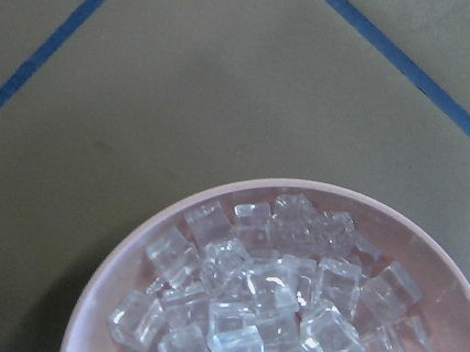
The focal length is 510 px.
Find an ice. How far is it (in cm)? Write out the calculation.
Location: (136, 323)
Edge pixels: (121, 346), (153, 296)
Size in pixels = √((153 − 121)² + (346 − 296)²) = 59 px
Real size ≈ 3.2 cm
Depth = focal length × real size ÷ size in pixels = 510 × 3.2 ÷ 59 = 27.7 cm
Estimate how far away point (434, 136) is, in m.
0.330
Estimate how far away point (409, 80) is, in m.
0.330
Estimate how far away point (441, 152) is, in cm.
33.0
